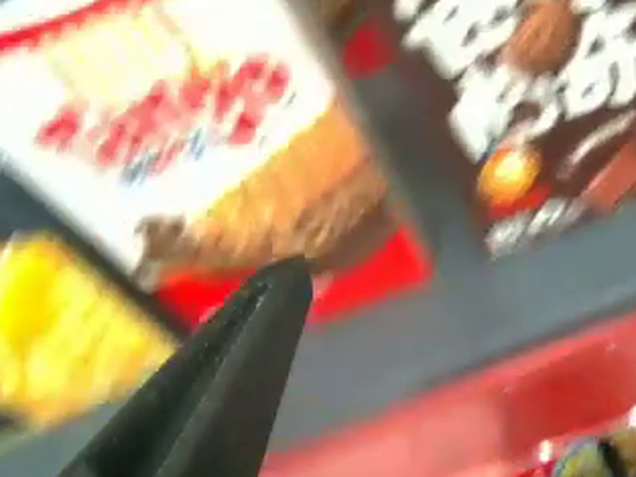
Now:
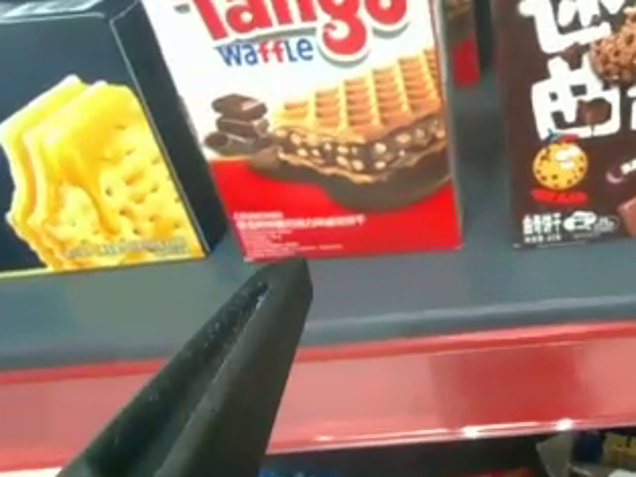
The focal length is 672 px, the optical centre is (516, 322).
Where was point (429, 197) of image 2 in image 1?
[382, 247]
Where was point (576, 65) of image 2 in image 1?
[490, 72]
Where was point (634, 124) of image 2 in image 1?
[572, 110]
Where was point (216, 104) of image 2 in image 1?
[139, 229]
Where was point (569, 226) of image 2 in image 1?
[535, 230]
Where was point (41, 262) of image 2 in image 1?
[29, 426]
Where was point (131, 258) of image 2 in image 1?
[116, 387]
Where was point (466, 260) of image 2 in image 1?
[443, 292]
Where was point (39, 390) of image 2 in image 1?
out of view
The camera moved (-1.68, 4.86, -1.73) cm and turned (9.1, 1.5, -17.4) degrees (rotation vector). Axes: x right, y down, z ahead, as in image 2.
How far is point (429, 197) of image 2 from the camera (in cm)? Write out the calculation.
Same point in image 1: (382, 247)
Lens distortion: small
Without the rotation = (382, 247) rotated by (-9.1, -1.5, 17.4) degrees = (378, 313)
Parallax in y = 313 - 197 = 116 px
Pixels from centre = 313 - 322 = -9 px
Depth = (focal length × move down - pixels from centre × move ahead) / parallax = (672 × 4.86 - (-9) × (-1.73)) / 116 = (3265.92 - 15.57) / 116 = 3250.35 / 116 = 28.0 cm
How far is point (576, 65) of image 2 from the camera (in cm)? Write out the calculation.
Same point in image 1: (490, 72)
Lens distortion: small
Without the rotation = (490, 72) rotated by (-9.1, -1.5, 17.4) degrees = (531, 187)
Parallax in y = 187 - 65 = 122 px
Pixels from centre = 187 - 322 = -135 px
Depth = (focal length × move down - pixels from centre × move ahead) / parallax = (672 × 4.86 - (-135) × (-1.73)) / 122 = (3265.92 - 233.55) / 122 = 3032.37 / 122 = 24.9 cm
